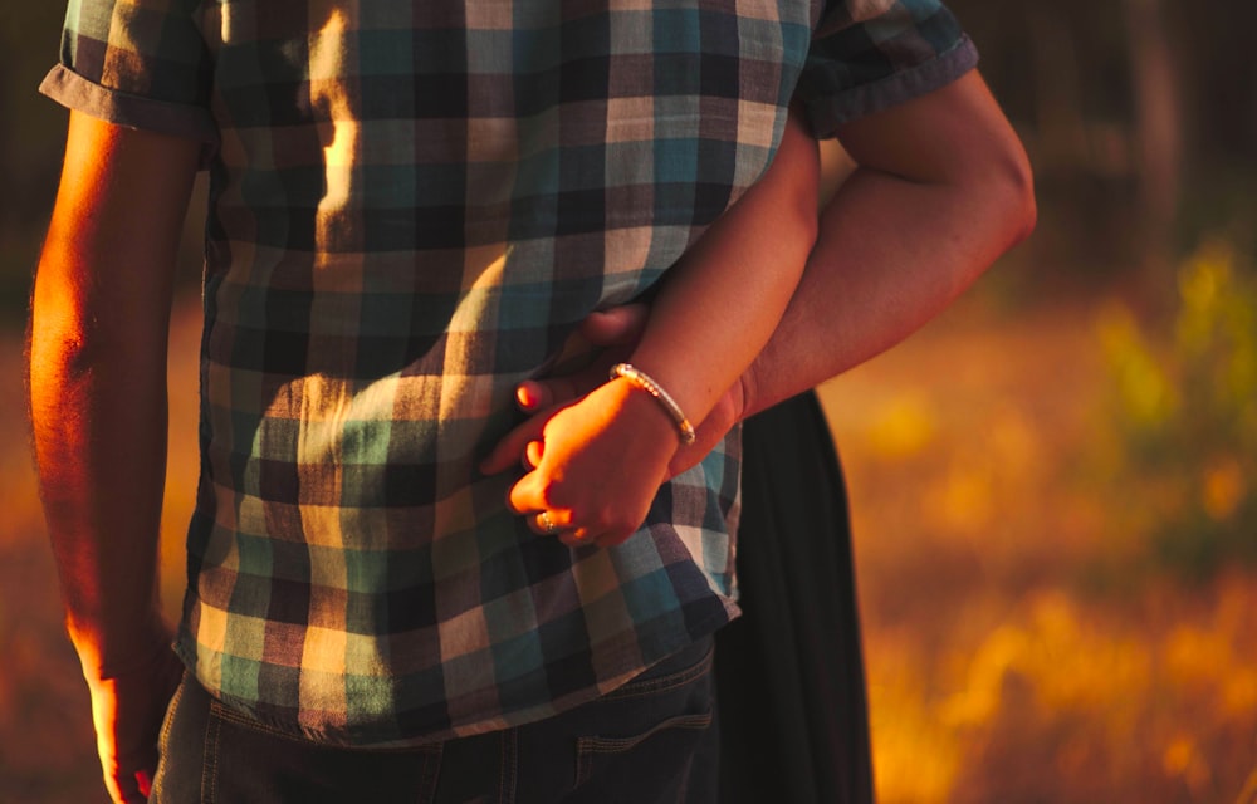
Given 240 cm, is the denim pocket at (650, 738) nearer the camera than that?
(A) No (B) Yes
B
Find the real distance, not the image one, between the denim pocket at (650, 738) and the point at (939, 106).
(A) 223.1 cm (B) 21.4 cm (C) 102.2 cm (D) 46.8 cm
D
Estimate the camera's range to the beaded bracelet at (659, 397).
(A) 112.0 cm (B) 58.4 cm
A
If I'm looking through this camera, how far away is the point at (577, 225)?
(A) 27.4 cm (B) 55.4 cm (C) 226.8 cm (D) 112.1 cm
D
how far is it the point at (372, 562) to the beaded bracelet at (659, 397)
(A) 12.0 cm (B) 20.0 cm
B
Give me the depth of the point at (939, 106).
(A) 128.7 cm (B) 29.8 cm (C) 61.9 cm
A
Estimate depth: the point at (444, 241).
(A) 29.8 cm (B) 57.8 cm (C) 112.2 cm (D) 15.4 cm
C
If I'm looking through this camera, how far away is the point at (372, 562)?
(A) 114.0 cm (B) 222.6 cm
A
